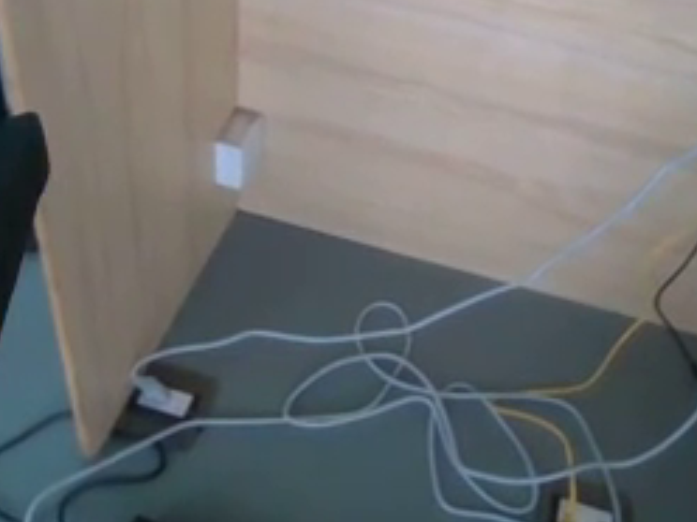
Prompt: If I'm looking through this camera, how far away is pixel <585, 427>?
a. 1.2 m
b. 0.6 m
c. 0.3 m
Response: a. 1.2 m

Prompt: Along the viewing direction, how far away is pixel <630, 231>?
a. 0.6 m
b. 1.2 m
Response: b. 1.2 m

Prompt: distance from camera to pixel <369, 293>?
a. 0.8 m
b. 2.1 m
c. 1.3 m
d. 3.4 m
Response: c. 1.3 m

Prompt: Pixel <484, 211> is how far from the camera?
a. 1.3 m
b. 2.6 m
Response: a. 1.3 m

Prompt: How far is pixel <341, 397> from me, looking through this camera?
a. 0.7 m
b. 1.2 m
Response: b. 1.2 m

